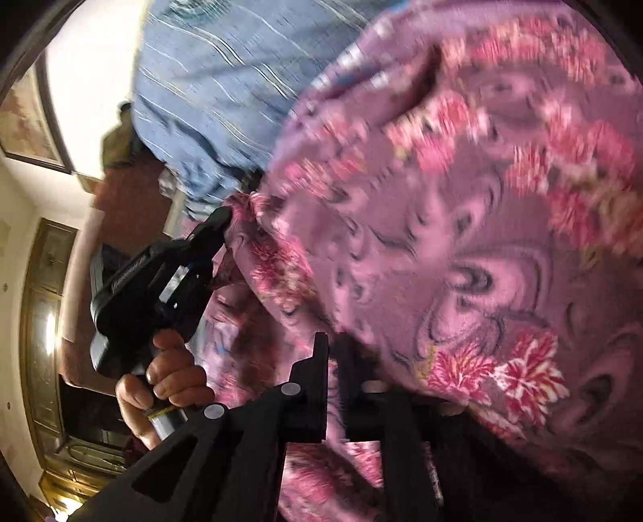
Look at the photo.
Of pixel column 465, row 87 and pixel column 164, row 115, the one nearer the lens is pixel column 465, row 87.
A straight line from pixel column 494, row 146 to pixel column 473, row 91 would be 39mm long.
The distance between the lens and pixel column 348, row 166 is 154mm.
